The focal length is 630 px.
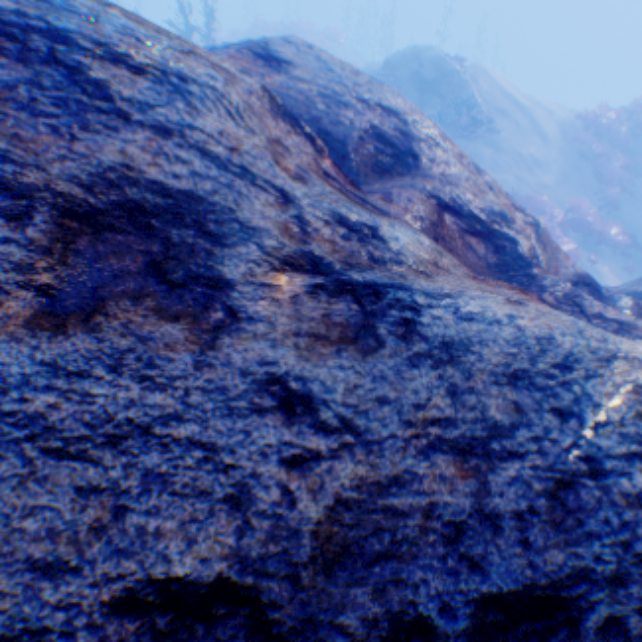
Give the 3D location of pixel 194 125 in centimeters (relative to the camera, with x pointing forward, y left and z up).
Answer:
(325, 59, 98)

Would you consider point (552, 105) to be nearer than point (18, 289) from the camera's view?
No

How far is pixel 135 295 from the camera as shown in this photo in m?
2.69

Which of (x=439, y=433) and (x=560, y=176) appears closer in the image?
(x=439, y=433)

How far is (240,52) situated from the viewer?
5467mm

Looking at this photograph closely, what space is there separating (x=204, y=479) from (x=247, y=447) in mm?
181

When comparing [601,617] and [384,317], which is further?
[384,317]

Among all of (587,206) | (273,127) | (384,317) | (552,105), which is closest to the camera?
(384,317)

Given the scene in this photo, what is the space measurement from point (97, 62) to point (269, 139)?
92cm

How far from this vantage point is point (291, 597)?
2.28 m

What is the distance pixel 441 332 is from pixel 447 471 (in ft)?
2.15

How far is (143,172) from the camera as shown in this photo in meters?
2.97

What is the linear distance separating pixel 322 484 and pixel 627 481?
1213 millimetres

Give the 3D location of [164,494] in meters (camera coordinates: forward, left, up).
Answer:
(2.27, 0.49, -0.57)

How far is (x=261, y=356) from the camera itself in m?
2.65

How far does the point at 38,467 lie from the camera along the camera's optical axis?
7.33 feet

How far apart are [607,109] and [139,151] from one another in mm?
21601

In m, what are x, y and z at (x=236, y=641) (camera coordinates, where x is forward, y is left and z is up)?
(2.21, 0.25, -1.04)

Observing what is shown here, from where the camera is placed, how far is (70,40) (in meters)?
3.35

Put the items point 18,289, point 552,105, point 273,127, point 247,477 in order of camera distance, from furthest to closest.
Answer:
point 552,105 → point 273,127 → point 18,289 → point 247,477

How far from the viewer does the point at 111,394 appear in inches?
94.5

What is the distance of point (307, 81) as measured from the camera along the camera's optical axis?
5.47m

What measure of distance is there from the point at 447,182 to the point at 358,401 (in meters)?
3.15
